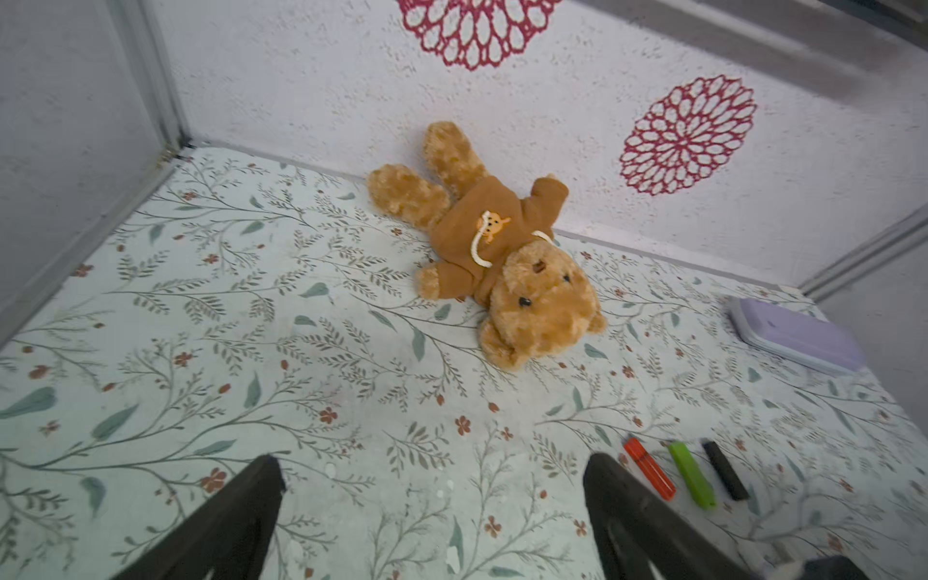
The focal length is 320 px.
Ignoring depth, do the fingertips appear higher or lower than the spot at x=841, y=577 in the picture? Higher.
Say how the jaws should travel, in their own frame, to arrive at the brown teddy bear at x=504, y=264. Right: 7.2 centimeters; down: 5.8 centimeters; forward: 28.1 centimeters.
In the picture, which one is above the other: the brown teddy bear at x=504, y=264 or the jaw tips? The brown teddy bear at x=504, y=264.
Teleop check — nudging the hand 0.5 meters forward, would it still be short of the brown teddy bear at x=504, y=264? No.
